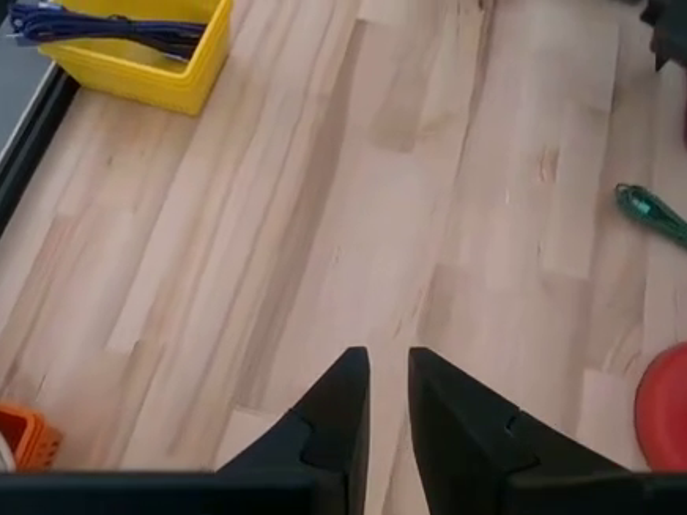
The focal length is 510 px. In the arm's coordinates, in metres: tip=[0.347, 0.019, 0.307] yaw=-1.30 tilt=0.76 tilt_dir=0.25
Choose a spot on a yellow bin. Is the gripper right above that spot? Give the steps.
Yellow bin: at (114, 66)
Spot straight below the gripper: (353, 470)
Offset right in the picture ≈ -0.209 m
Offset up in the picture ≈ 0.326 m
Picture right, in the arm's axes = (cos(yaw), sin(yaw)) = (cos(-1.30), sin(-1.30)) = (0.267, -0.964)
Picture up, in the arm's axes = (-sin(yaw), cos(yaw)) = (0.964, 0.267)
Move = offset right · picture right + offset up · picture up = -0.209 · (0.267, -0.964) + 0.326 · (0.964, 0.267) = (0.258, 0.289) m
Target = tip + move = (0.347, 0.019) + (0.258, 0.289) = (0.605, 0.308) m
Distance to move = √(0.258² + 0.289²) = 0.387 m
Lined up (within 0.02 m)? 0.387 ≥ 0.02, so no
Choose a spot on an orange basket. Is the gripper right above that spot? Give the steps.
Orange basket: at (30, 437)
Spot straight below the gripper: (353, 470)
Offset right in the picture ≈ -0.216 m
Offset up in the picture ≈ 0.015 m
Picture right, in the arm's axes = (cos(yaw), sin(yaw)) = (cos(-1.30), sin(-1.30)) = (0.267, -0.964)
Picture up, in the arm's axes = (-sin(yaw), cos(yaw)) = (0.964, 0.267)
Move = offset right · picture right + offset up · picture up = -0.216 · (0.267, -0.964) + 0.015 · (0.964, 0.267) = (-0.043, 0.212) m
Target = tip + move = (0.347, 0.019) + (-0.043, 0.212) = (0.304, 0.231) m
Distance to move = √((-0.043)² + 0.212²) = 0.216 m
Lined up (within 0.02 m)? 0.216 ≥ 0.02, so no
